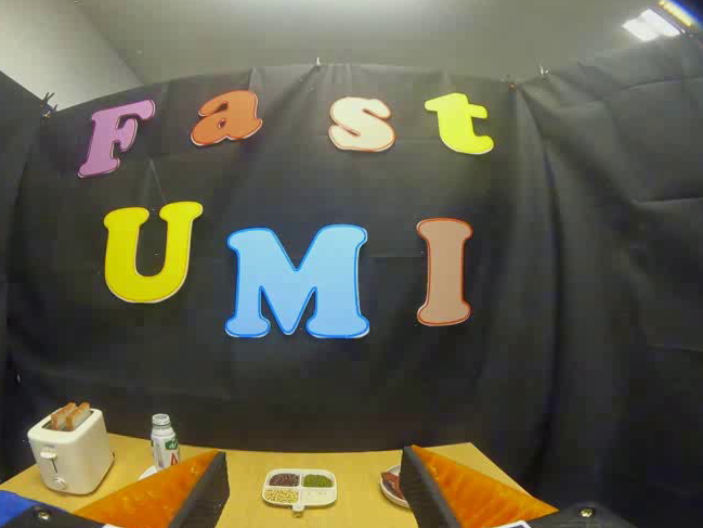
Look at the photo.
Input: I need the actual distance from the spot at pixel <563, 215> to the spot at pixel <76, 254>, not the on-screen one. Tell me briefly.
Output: Around 1485 mm, point to point.
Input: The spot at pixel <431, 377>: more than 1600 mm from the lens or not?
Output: No.
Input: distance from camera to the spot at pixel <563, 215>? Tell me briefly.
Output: Roughly 950 mm.
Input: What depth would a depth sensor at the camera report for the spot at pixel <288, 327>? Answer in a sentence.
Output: I'd estimate 856 mm.
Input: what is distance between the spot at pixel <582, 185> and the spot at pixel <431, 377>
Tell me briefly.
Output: Estimated: 805 mm.
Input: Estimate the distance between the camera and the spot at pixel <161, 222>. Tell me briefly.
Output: Approximately 878 mm.
